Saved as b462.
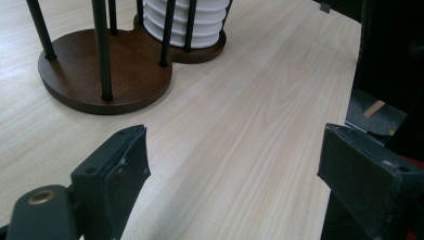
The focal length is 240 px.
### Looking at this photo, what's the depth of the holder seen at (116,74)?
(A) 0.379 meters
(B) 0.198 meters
(B) 0.198 meters

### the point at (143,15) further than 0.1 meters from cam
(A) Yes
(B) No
(A) Yes

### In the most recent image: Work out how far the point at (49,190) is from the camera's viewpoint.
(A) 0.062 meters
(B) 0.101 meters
(A) 0.062 meters

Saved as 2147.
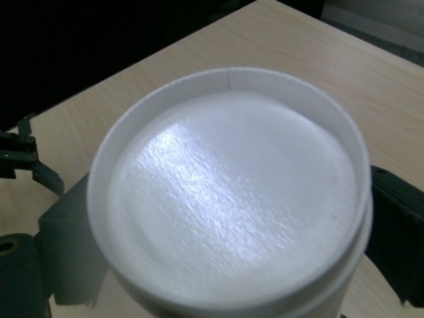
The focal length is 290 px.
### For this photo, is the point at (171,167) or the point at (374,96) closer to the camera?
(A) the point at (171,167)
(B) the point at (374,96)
(A) the point at (171,167)

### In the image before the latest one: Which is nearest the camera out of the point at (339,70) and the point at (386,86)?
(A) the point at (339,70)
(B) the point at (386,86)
(A) the point at (339,70)

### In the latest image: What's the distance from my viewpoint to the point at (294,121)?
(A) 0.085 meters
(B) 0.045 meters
(A) 0.085 meters

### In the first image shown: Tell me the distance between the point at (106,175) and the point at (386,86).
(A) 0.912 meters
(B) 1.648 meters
(B) 1.648 meters

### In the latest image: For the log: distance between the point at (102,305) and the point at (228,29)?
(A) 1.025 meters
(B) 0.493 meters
(B) 0.493 meters

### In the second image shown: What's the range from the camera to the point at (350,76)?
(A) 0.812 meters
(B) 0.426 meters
(B) 0.426 meters

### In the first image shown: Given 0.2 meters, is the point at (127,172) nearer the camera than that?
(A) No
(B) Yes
(B) Yes

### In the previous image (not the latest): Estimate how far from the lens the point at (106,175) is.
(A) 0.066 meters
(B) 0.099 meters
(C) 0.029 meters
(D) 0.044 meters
(A) 0.066 meters

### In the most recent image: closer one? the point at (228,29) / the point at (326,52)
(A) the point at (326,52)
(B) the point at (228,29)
(A) the point at (326,52)

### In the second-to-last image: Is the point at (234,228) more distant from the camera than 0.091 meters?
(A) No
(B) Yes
(B) Yes

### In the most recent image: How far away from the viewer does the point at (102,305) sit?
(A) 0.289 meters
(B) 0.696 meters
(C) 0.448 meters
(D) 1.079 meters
(A) 0.289 meters

